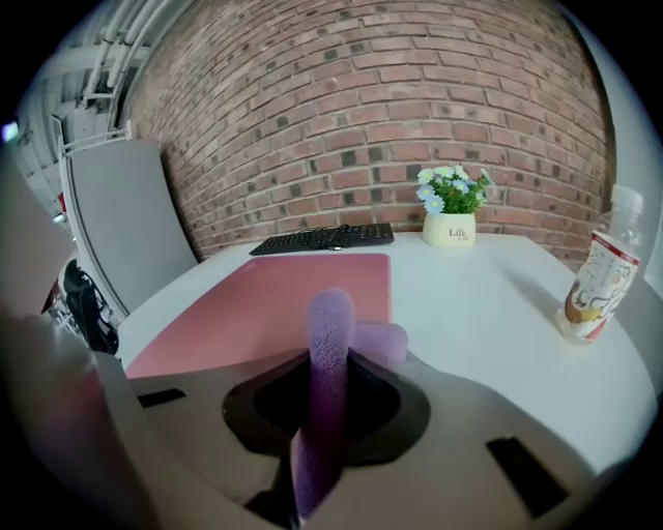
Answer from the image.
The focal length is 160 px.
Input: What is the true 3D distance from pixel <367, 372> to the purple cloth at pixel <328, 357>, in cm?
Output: 2.5 centimeters
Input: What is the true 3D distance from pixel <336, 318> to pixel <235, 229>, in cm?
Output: 75.6 centimeters
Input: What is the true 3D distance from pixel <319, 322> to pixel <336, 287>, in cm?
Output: 16.2 centimeters
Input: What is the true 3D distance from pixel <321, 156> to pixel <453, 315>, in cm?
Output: 50.7 centimeters
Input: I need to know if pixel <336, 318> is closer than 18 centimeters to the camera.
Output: Yep
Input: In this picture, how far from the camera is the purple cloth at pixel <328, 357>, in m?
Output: 0.088 meters
